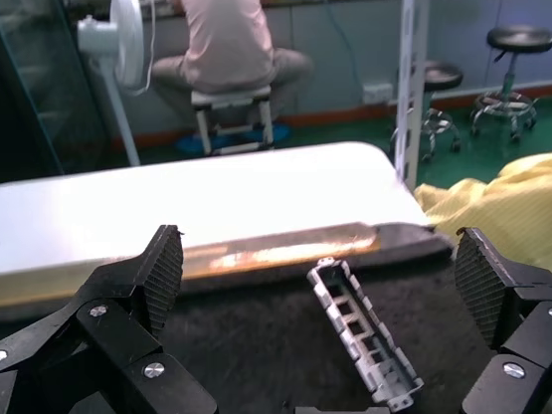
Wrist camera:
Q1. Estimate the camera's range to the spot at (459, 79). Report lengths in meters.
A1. 1.99

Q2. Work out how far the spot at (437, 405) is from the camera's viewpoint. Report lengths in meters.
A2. 0.28

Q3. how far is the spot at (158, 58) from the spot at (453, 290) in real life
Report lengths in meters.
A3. 2.17

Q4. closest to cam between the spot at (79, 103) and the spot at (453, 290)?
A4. spot at (453, 290)

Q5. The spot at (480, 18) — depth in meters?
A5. 2.33

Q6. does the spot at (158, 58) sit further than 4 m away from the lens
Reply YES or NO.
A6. NO.

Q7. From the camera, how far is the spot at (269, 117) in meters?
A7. 2.13

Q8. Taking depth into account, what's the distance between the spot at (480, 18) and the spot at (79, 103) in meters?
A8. 2.13

